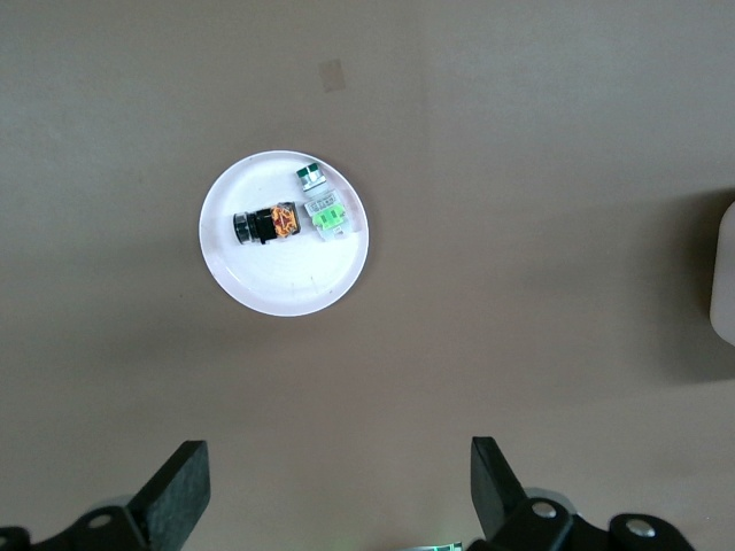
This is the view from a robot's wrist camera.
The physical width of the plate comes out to 18.6 cm.
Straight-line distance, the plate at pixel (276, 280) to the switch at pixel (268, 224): 7.4 cm.
